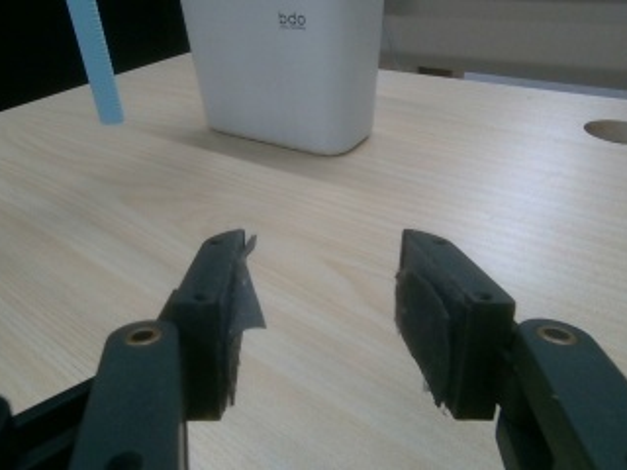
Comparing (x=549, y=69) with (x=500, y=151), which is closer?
(x=500, y=151)

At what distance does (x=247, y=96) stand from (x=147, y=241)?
146mm

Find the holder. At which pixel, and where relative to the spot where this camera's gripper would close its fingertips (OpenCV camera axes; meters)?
(285, 75), offset (-0.021, -0.118, 0.184)

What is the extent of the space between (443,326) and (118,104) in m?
0.19

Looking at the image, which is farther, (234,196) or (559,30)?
(559,30)

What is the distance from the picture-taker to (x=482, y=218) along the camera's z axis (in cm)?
25.4

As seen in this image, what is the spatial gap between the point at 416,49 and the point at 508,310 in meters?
1.76

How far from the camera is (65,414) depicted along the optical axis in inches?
2.42

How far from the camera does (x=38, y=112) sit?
43.3cm

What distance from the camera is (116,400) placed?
0.05 meters

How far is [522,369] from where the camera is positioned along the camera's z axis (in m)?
0.07

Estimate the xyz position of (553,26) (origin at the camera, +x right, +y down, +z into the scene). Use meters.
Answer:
(0.747, -0.653, 1.377)

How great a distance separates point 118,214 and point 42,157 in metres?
0.14

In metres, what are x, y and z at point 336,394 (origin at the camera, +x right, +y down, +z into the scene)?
(0.008, 0.061, 0.163)

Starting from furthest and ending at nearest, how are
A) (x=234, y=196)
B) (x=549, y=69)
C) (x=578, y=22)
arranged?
(x=549, y=69), (x=578, y=22), (x=234, y=196)

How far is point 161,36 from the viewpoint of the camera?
654 millimetres

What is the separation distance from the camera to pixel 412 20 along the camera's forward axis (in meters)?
1.58

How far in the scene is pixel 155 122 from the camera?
0.40 metres
